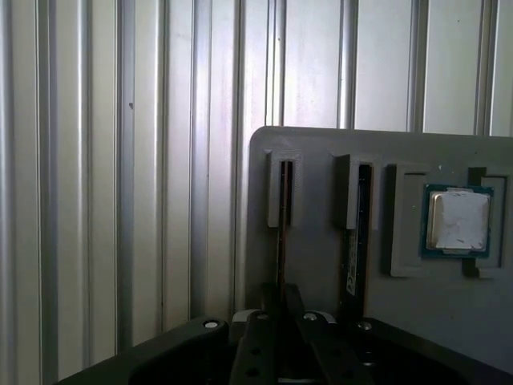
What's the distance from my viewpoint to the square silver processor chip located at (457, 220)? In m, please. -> 0.157m
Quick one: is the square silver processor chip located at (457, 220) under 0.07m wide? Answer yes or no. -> Yes
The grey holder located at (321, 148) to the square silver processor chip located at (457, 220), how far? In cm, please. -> 7.7cm
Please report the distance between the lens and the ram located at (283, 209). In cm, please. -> 15.6cm
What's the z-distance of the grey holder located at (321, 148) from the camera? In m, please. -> 0.162m
